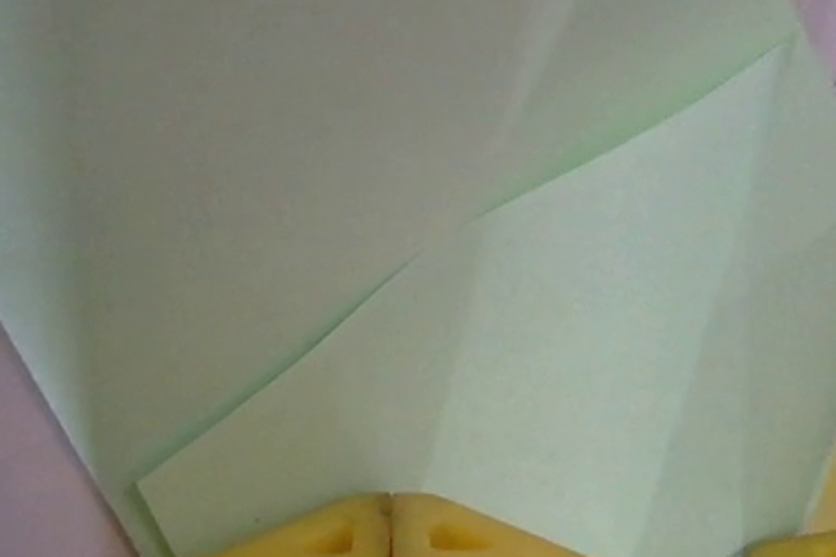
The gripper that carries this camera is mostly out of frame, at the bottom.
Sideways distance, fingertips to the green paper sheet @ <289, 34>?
left: 1.0cm

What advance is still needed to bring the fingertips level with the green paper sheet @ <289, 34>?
1.1cm

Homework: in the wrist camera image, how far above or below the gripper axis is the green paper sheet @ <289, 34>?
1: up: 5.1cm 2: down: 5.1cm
1: up: 5.1cm

